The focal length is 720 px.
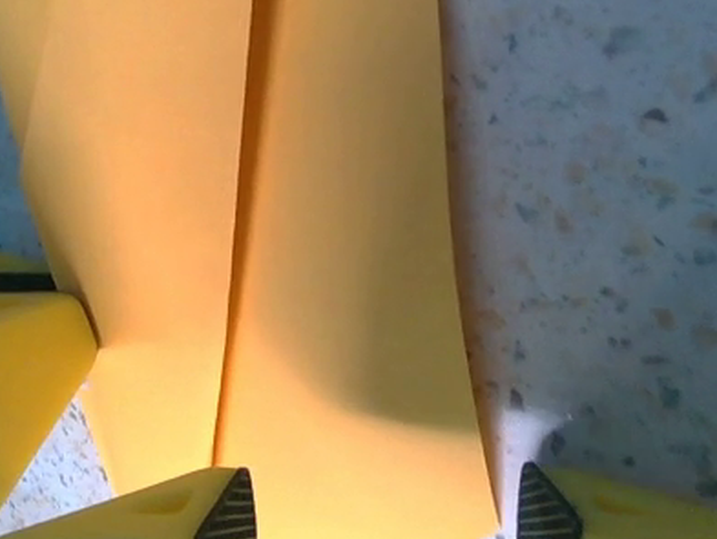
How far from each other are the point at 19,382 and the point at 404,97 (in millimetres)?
83

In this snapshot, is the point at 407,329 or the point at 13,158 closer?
the point at 407,329

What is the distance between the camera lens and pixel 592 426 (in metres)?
0.087

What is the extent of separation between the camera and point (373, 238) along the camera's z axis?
9.6 cm

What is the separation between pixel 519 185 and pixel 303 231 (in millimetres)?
33

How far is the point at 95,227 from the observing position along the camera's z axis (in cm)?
12.9

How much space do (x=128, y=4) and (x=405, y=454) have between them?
78mm

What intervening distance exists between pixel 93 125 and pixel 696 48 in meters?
0.092

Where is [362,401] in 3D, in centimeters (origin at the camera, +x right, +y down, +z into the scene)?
(0.1, 1.9, 10.7)

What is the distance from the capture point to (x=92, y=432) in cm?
16.4

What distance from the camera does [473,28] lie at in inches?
3.10

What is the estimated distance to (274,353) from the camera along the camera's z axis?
0.377 feet

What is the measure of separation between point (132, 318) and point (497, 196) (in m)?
0.078

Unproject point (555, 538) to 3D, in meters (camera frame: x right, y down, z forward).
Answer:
(0.021, 0.029, 0.078)

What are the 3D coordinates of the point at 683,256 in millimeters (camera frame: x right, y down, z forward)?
(34, -1, 73)

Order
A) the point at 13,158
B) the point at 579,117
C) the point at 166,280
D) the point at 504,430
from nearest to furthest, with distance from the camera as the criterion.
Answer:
the point at 579,117
the point at 504,430
the point at 166,280
the point at 13,158

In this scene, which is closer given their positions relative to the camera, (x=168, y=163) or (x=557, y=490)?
(x=557, y=490)

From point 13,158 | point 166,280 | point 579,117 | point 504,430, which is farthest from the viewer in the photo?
point 13,158

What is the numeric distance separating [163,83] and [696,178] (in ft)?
0.247

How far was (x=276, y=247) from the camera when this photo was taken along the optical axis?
0.106 meters

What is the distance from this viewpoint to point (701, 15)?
64 millimetres

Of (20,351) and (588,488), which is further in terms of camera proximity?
(20,351)

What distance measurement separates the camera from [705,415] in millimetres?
78
